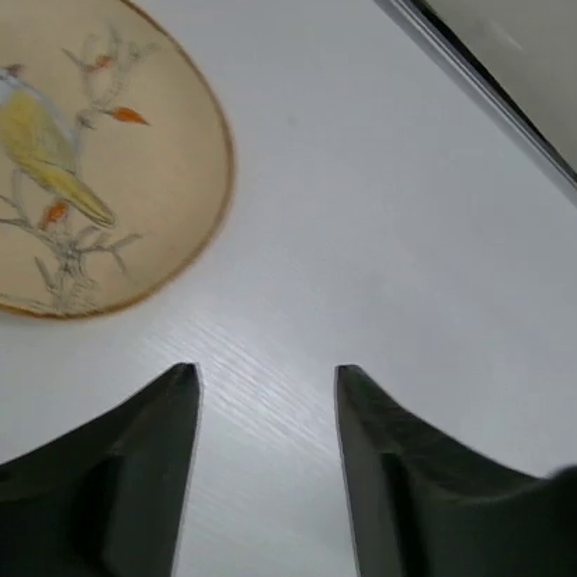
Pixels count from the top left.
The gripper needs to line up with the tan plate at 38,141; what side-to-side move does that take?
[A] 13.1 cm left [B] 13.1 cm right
A
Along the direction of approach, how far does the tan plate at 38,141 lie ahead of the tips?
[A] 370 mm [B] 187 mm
B
